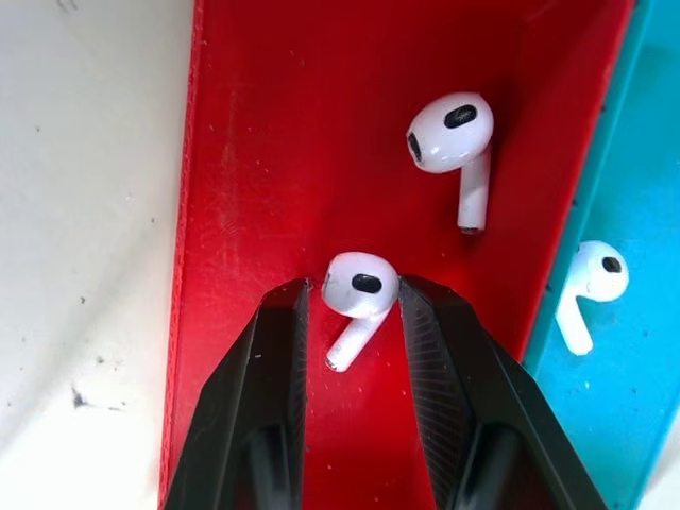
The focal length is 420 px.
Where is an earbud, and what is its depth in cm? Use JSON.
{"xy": [359, 289], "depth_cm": 10.0}
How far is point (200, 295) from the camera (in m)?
0.111
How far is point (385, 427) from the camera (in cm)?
12.5
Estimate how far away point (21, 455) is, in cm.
12.2
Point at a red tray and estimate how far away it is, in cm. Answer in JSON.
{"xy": [308, 89], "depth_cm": 9.9}
